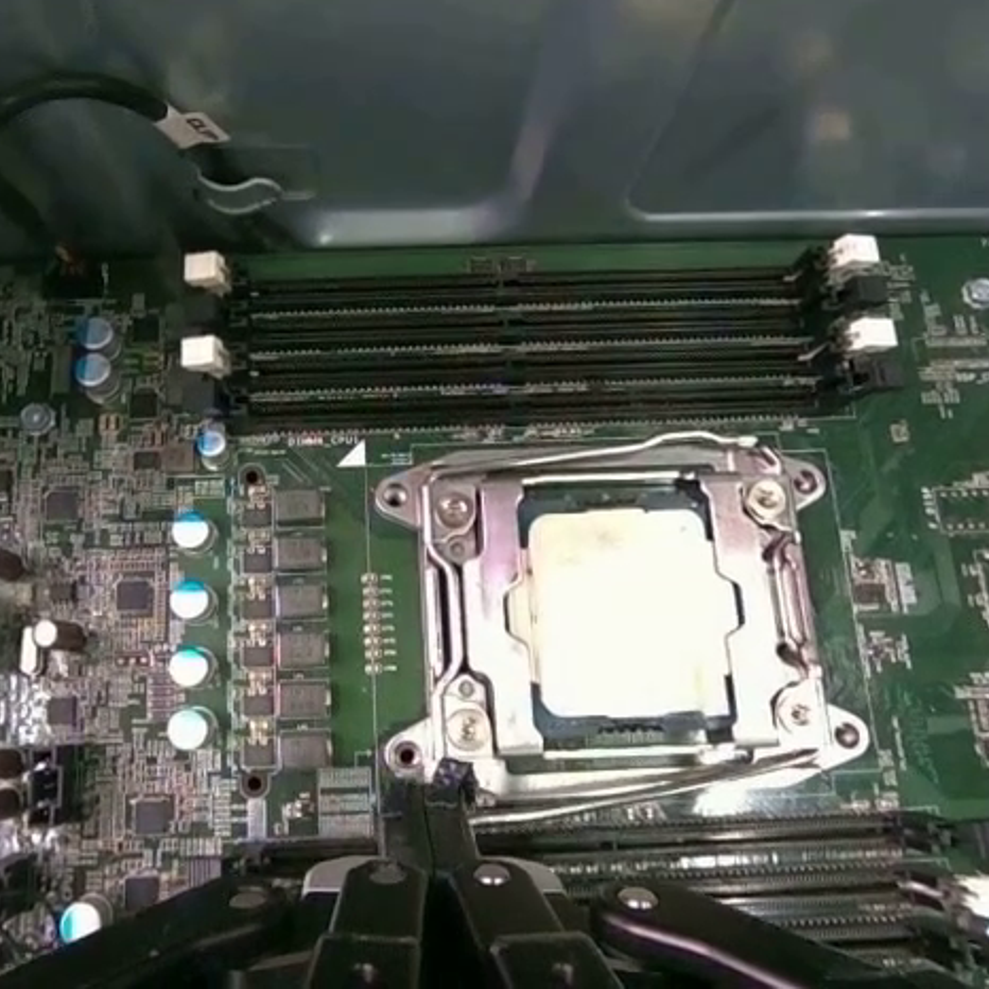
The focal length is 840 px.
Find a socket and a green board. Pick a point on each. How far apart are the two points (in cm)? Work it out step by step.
Socket: at (625, 618), depth ≈ 17.8 cm
Green board: at (77, 584), depth ≈ 18.6 cm
Offset across the image ≈ 11.9 cm
Depth offset = 18.6 - 17.8 = 0.8 cm
Total distance = sqrt(offset across the image^2 + depth offset^2) = sqrt(11.9^2 + 0.8^2) = 11.9 cm
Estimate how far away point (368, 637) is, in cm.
18.4
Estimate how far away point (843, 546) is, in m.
0.191
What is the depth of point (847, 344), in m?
0.187
